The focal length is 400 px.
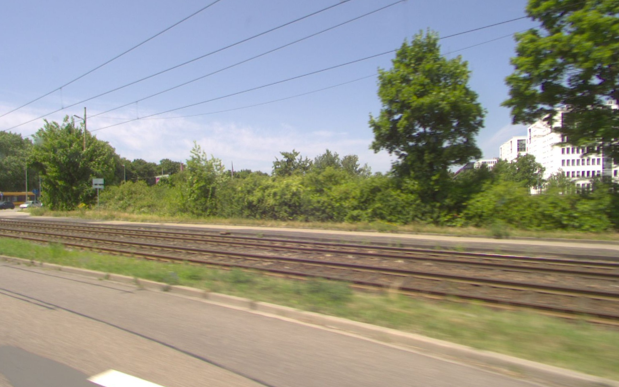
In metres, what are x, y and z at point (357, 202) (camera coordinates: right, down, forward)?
(2.62, 0.46, 22.13)

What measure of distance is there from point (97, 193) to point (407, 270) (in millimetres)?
40671

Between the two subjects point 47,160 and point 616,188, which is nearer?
point 616,188

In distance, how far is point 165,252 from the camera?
12.7m

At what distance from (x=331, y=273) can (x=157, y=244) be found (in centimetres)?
781

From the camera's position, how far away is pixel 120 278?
25.1 feet

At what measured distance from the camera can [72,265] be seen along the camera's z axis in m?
8.89

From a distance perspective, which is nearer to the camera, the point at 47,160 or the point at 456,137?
the point at 456,137

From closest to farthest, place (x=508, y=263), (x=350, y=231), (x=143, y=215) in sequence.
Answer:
(x=508, y=263) → (x=350, y=231) → (x=143, y=215)

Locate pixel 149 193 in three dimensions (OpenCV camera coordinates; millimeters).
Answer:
(-15511, -9, 37411)

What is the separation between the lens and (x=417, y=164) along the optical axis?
19.8m

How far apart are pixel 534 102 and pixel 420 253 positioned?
9.75m

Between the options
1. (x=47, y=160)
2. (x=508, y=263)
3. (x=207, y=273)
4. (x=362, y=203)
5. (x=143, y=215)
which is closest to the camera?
(x=207, y=273)

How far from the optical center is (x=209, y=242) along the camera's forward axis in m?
15.0

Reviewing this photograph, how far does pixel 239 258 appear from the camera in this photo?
11356 mm

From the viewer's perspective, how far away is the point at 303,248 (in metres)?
12.4

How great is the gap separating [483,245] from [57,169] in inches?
1723

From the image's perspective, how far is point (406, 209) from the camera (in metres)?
20.6

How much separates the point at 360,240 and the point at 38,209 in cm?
4312

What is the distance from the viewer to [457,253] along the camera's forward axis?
37.2 ft

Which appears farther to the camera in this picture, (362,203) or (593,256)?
(362,203)

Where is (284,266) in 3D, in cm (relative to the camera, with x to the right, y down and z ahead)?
(-66, 180, 1014)

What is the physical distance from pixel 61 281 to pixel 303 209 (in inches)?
677
